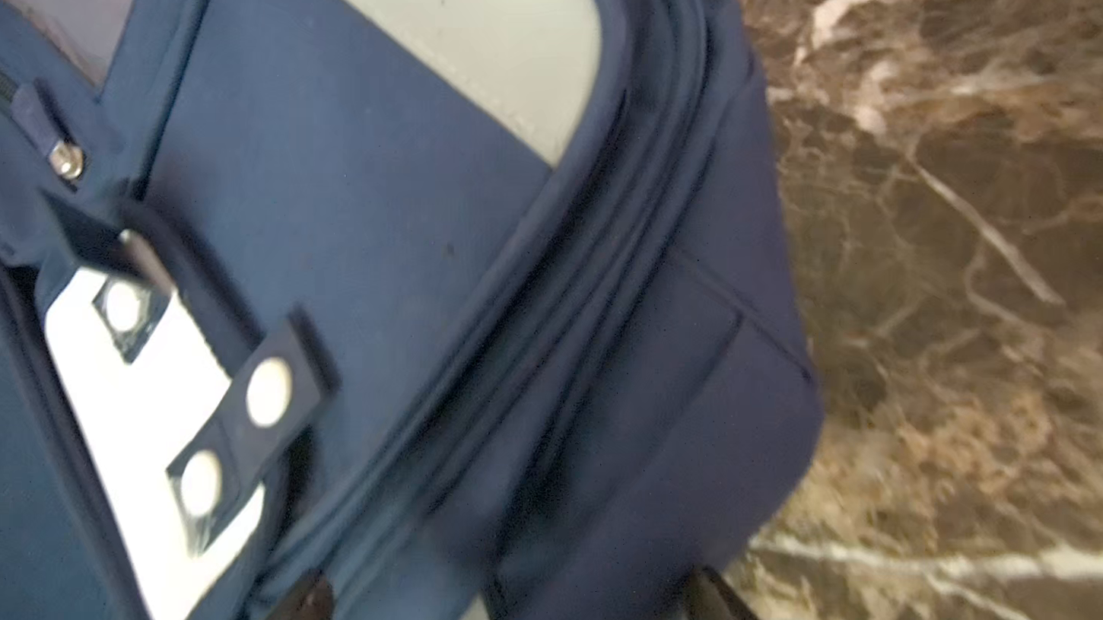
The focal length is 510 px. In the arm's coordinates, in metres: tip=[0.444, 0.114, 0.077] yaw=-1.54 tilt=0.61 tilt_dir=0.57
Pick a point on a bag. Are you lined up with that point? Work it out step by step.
Bag: pixel (292, 269)
Going straight down, the gripper lands at: (519, 524)
Offset right in the picture ≈ -0.059 m
Offset up in the picture ≈ 0.051 m
Picture right, in the arm's axes = (cos(yaw), sin(yaw)) = (cos(-1.54), sin(-1.54)) = (0.031, -1.000)
Picture up, in the arm's axes = (-sin(yaw), cos(yaw)) = (1.000, 0.031)
Move = offset right × picture right + offset up × picture up = -0.059 × (0.031, -1.000) + 0.051 × (1.000, 0.031) = (0.049, 0.061) m
New position = tip + move = (0.444, 0.114) + (0.049, 0.061) = (0.493, 0.175) m
Distance to move = √(0.049² + 0.061²) = 0.078 m
Lined up (within 0.02 m)? 0.078 ≥ 0.02, so no
